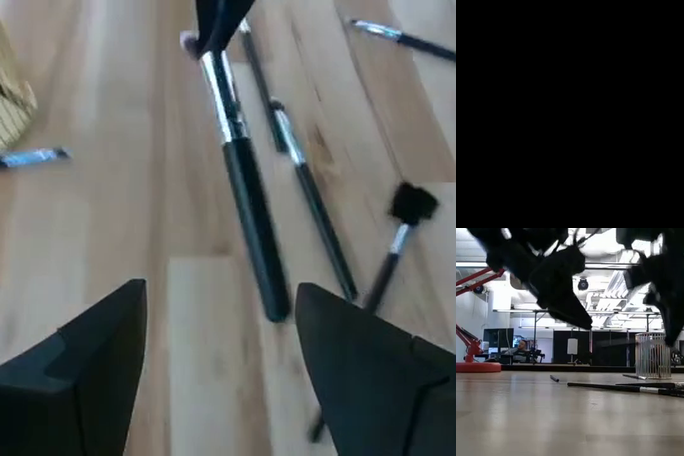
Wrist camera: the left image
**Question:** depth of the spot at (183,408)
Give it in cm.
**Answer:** Looks like 18.5 cm.

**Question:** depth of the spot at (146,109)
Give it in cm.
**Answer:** Looks like 26.4 cm.

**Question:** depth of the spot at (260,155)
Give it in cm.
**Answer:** Looks like 25.5 cm.

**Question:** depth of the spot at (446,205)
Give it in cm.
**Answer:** Looks like 24.9 cm.

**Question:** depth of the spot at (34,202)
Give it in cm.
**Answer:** Looks like 22.6 cm.

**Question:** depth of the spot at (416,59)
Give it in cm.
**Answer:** Looks like 30.5 cm.

